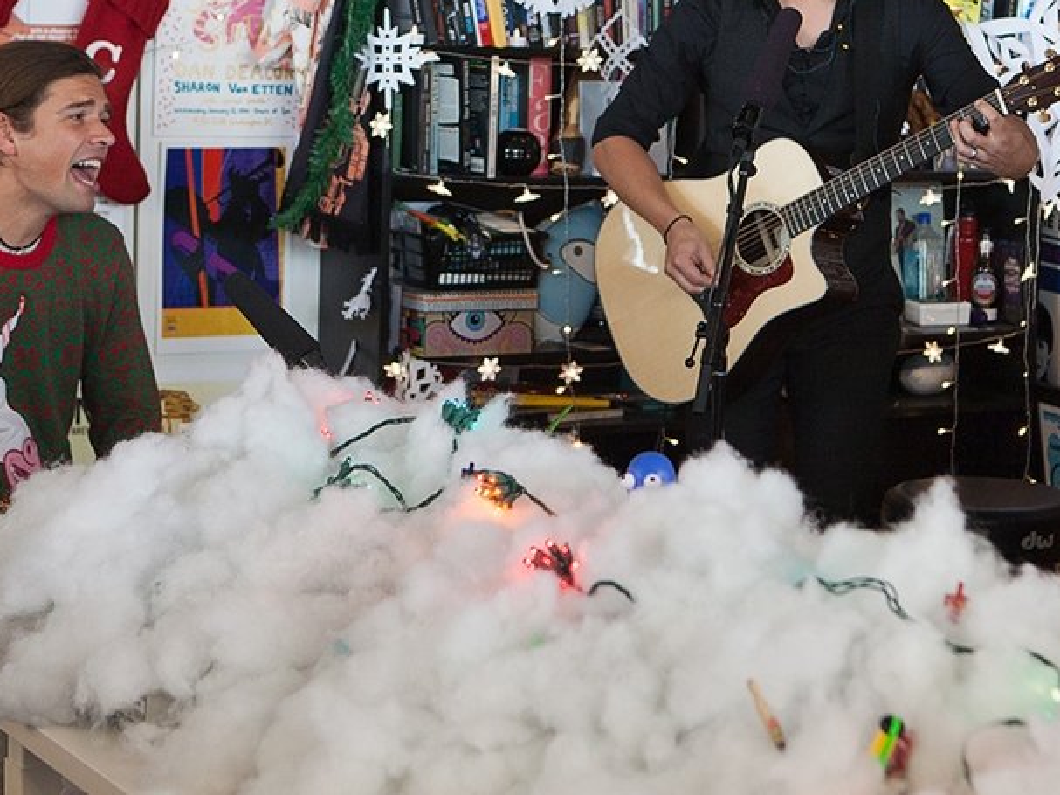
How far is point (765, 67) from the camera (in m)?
2.984
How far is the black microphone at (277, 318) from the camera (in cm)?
225.4
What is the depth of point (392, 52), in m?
4.270
